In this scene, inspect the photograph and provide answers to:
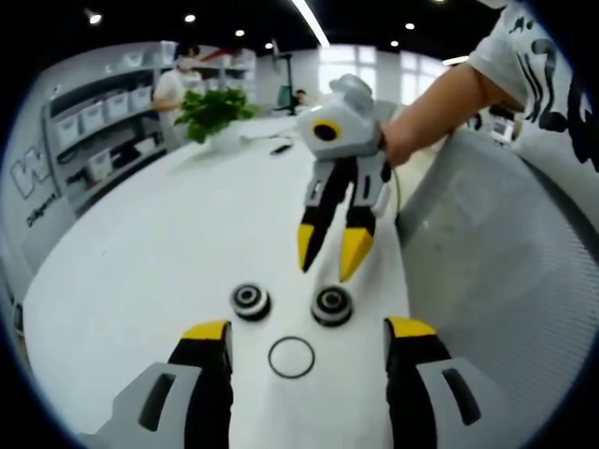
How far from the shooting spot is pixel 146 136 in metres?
1.791

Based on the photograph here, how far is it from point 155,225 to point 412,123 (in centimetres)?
50.4

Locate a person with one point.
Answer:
[179, 79]

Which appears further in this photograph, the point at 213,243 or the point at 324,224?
the point at 213,243

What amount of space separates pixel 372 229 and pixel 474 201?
149 mm

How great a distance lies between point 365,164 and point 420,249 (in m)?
0.165

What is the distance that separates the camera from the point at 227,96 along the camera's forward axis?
0.610 meters

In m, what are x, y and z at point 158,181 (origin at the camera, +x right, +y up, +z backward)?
(-0.545, 0.178, -0.581)

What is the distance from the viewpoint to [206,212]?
365 mm

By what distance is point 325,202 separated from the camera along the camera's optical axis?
0.210 m

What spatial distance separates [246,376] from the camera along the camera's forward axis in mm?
139

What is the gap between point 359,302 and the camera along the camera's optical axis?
201 millimetres

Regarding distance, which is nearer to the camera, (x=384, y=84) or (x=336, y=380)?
(x=336, y=380)

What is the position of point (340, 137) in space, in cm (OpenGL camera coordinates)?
(3.4, 8.7, -17.2)

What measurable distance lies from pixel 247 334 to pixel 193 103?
2.786ft

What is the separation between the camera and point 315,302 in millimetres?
186

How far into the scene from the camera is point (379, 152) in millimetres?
180

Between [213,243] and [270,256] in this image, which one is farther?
[213,243]
